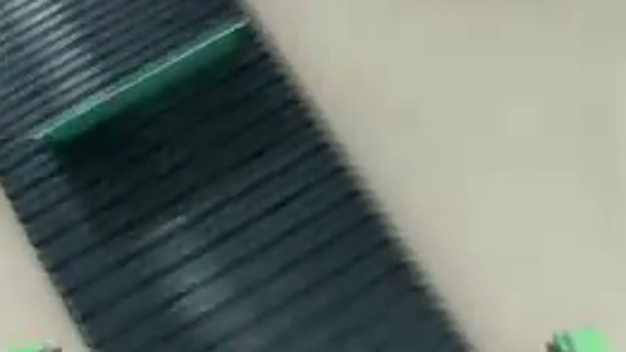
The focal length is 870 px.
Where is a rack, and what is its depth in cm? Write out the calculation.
Position in the image: (204, 243)
Opposite edges: (56, 284), (315, 116)
Span in pixels = √((315 − 56)² + (284 − 116)²) = 309 px
Actual span ≈ 17.1 cm
Depth = focal length × actual span / span in pixels = 870 × 17.1 / 309 = 48.1 cm
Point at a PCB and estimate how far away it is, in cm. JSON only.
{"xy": [144, 85], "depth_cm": 46.2}
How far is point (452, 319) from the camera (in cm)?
45.6
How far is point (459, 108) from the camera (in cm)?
51.9
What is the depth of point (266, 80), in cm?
49.3
